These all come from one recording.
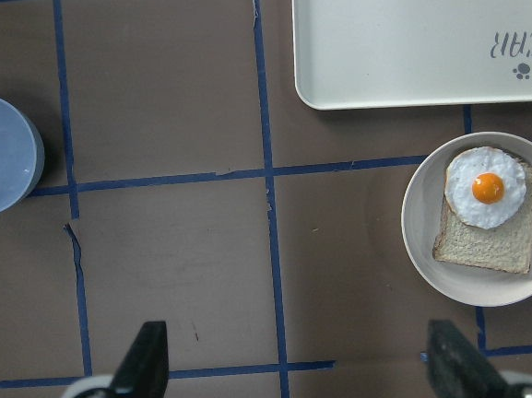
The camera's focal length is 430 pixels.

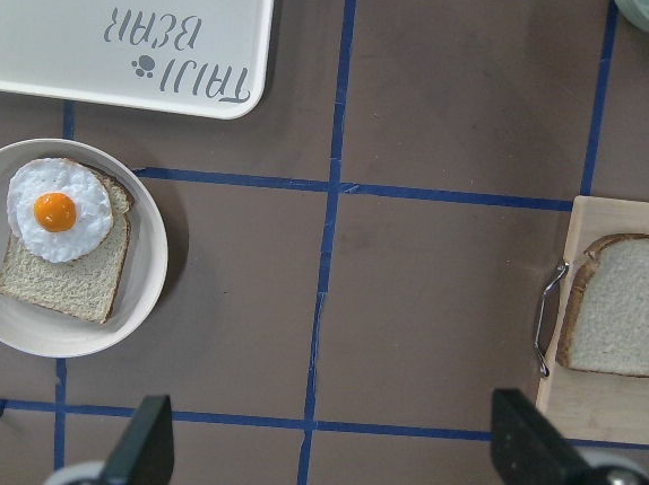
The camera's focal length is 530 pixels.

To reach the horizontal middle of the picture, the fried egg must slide right.
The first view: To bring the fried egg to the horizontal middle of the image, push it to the left.
